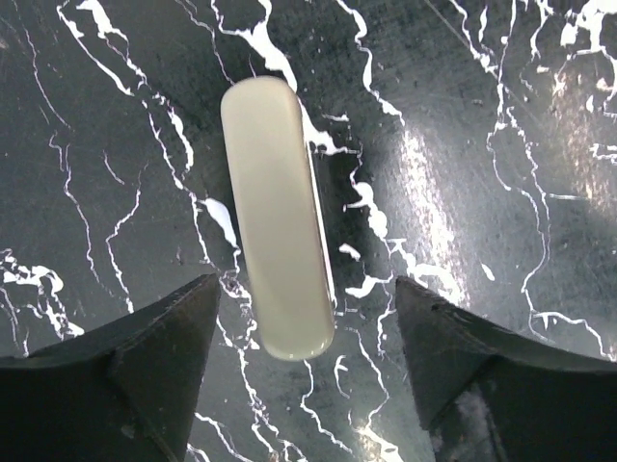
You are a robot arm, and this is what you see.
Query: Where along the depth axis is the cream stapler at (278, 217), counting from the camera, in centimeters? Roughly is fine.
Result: Looks like 13 centimeters.
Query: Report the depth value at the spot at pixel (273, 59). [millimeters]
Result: Roughly 160 millimeters from the viewpoint.
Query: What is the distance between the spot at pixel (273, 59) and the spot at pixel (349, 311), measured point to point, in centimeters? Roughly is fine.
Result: Estimated: 12 centimeters.
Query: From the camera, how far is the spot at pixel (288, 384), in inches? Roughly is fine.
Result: 8 inches from the camera.
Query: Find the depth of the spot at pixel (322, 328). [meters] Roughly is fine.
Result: The depth is 0.14 meters.
